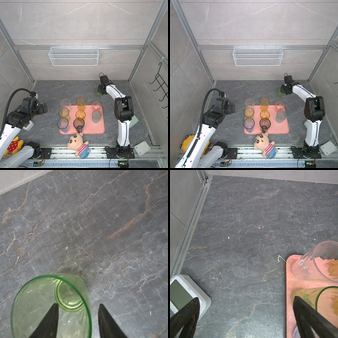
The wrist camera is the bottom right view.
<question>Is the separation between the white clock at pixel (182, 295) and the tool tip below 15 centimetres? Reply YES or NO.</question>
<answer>NO</answer>
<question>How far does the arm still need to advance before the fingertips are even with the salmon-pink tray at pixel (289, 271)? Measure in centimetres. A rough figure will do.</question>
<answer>~19 centimetres</answer>
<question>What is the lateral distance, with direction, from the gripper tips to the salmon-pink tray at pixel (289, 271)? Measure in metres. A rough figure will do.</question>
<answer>0.15 metres to the right</answer>
